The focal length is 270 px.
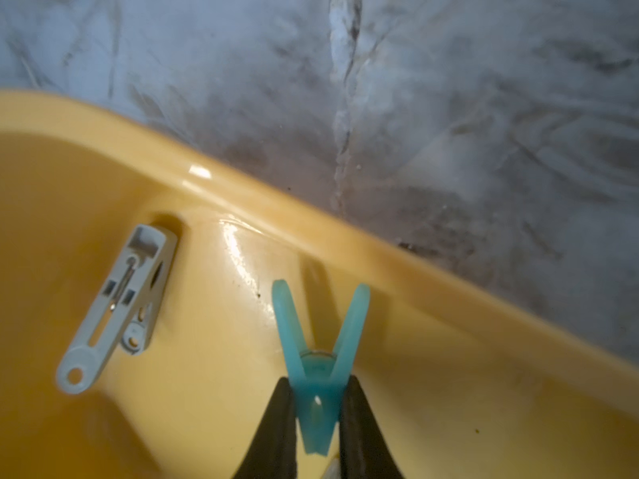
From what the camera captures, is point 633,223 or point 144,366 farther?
point 144,366

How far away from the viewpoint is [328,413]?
82mm

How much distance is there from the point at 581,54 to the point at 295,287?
12.0 centimetres

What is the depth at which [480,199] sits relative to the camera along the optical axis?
0.096 m

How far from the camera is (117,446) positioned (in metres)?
0.122

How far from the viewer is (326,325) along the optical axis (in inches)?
4.18

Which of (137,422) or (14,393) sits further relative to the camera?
(137,422)

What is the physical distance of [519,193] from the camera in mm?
94

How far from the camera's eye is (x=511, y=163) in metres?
0.093

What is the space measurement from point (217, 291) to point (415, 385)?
0.284ft

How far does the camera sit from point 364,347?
0.106 metres

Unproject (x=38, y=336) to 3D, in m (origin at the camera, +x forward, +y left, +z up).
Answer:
(0.088, 0.092, -0.030)

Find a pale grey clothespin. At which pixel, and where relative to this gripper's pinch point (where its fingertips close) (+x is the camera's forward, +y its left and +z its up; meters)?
(124,306), offset (-0.002, 0.068, 0.028)

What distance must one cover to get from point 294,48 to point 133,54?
0.062 m

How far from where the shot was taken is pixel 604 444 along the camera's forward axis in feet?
0.335

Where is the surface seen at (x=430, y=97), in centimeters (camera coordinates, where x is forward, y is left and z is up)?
(9.3, -3.8, 4.6)

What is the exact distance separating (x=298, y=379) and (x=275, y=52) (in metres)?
0.104

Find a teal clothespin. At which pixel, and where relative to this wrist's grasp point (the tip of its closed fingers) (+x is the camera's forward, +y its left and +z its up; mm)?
[318,393], offset (-14, 1, 7)
